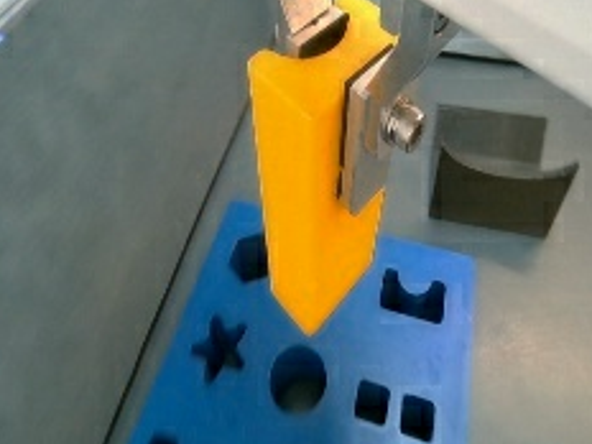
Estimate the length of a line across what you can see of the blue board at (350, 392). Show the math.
Real size ≈ 23.4 cm
Endpoints: (155, 383), (468, 398)
Size in pixels = √((468 − 155)² + (398 − 383)²) = 313 px
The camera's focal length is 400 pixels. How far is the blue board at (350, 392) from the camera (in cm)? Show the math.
Distance from the camera = focal length × real size / size in pixels = 400 × 23.4 / 313 = 29.9 cm
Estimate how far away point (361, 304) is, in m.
0.328
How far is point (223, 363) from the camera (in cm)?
31.6
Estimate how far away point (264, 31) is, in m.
0.601
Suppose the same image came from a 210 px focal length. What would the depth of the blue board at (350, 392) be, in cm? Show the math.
Distance from the camera = focal length × real size / size in pixels = 210 × 23.4 / 313 = 15.7 cm
